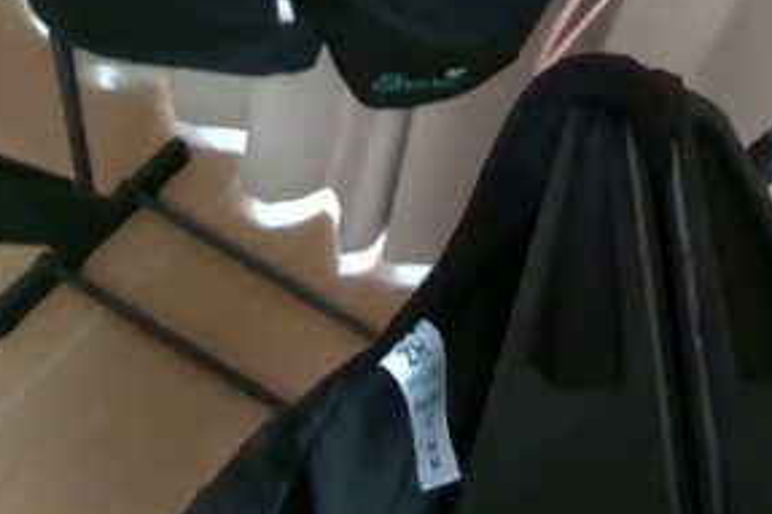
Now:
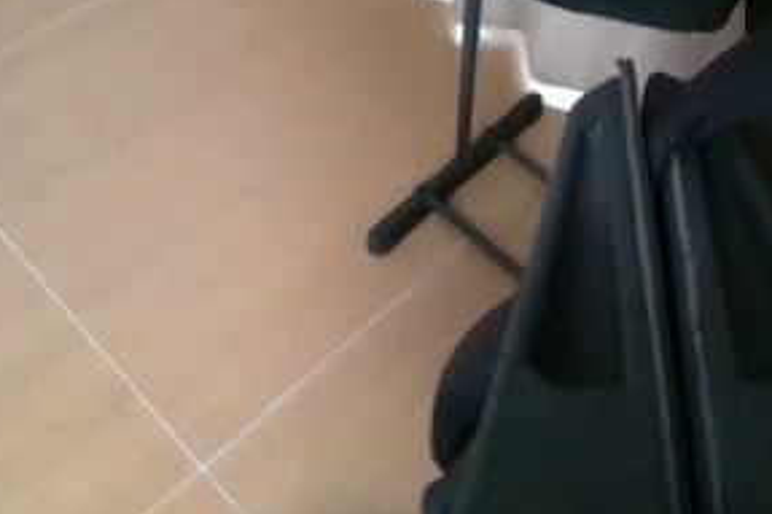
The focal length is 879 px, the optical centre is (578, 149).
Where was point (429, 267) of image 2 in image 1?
[61, 345]
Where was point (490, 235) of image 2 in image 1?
[134, 301]
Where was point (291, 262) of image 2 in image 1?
out of view
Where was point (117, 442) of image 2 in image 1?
out of view
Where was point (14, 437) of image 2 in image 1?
out of view
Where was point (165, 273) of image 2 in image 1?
out of view
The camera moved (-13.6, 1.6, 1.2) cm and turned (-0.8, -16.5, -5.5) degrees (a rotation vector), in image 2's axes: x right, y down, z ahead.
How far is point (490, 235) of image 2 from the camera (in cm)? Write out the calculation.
In image 1: (134, 301)
Lens distortion: small
With the camera's turn undone = (134, 301) rotated by (0.8, 16.5, 5.5) degrees = (408, 247)
Disparity in x = 408 - 490 = -82 px
Pixels from centre = 408 - 578 = -170 px
Depth = (focal length * move right - pixels from centre * move ahead) / disparity = (879 * (-13.6) - (-170) * 1.2) / (-82) = (-11954.4 - (-204)) / (-82) = -11750.4 / (-82) = 143.3 cm
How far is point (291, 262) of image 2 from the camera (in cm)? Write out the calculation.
In image 1: out of view, so can't triangulate
Depth: about 134.7 cm
